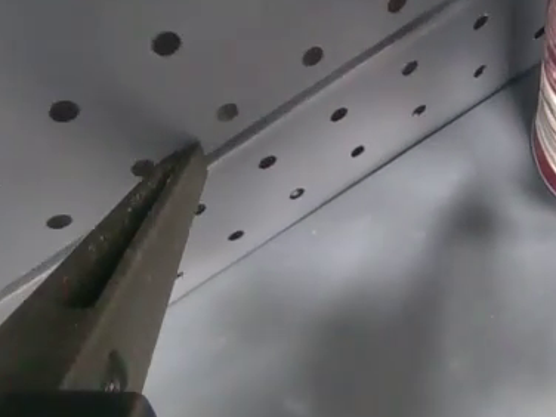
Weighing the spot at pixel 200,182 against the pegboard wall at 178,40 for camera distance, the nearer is the pegboard wall at 178,40.
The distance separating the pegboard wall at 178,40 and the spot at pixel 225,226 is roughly 2.7 inches.
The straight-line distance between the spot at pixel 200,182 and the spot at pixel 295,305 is 2.2 inches.
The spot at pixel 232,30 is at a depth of 4.1 inches.
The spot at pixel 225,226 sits 6.2 inches from the camera.
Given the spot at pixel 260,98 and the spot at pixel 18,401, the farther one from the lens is the spot at pixel 260,98.
